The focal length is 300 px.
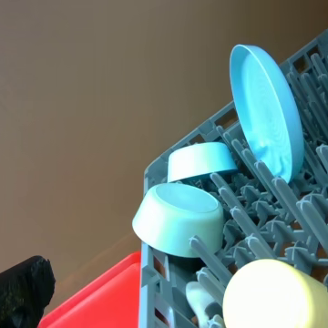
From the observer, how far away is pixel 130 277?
0.511 metres

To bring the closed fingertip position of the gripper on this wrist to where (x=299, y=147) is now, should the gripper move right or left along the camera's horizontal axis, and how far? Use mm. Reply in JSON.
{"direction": "right", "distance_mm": 133}

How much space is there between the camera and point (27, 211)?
2.088 feet

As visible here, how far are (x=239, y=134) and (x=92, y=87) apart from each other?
0.285 m

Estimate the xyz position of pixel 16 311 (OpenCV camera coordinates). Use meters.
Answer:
(-0.039, 0.039, 0.082)

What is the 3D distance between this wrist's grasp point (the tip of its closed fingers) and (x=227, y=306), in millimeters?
123

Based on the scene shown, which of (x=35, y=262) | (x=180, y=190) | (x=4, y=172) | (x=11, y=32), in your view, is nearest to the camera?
(x=35, y=262)

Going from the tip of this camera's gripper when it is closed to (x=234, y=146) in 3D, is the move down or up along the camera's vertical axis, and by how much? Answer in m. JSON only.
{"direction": "up", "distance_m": 0.061}

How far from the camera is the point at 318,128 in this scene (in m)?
0.395

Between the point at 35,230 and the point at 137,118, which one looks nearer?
the point at 137,118

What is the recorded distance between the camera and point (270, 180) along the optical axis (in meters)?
0.341

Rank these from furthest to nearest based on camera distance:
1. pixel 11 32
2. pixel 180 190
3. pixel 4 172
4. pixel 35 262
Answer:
pixel 4 172 → pixel 11 32 → pixel 180 190 → pixel 35 262

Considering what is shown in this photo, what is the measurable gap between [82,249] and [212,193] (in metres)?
0.379

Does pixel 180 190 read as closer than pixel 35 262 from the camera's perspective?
No

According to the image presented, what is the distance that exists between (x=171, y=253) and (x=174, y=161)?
0.184m

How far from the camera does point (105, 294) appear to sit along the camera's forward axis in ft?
1.720

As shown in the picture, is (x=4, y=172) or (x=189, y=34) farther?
(x=4, y=172)

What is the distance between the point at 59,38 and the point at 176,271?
0.439 metres

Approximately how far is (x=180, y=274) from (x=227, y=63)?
1.319 ft

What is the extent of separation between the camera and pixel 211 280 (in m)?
0.261

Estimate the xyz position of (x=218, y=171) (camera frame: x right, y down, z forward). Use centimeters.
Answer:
(8.1, 1.2, 43.2)

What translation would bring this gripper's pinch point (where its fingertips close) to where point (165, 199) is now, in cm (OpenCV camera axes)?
(-0.6, 0.8, 25.8)

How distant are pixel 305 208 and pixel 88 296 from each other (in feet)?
1.480

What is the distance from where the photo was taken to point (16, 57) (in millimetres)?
535

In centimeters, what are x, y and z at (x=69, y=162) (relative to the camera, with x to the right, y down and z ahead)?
(-18.6, -0.3, 60.6)

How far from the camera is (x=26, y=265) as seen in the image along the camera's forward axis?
0.086m

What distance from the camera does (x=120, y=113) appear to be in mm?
580
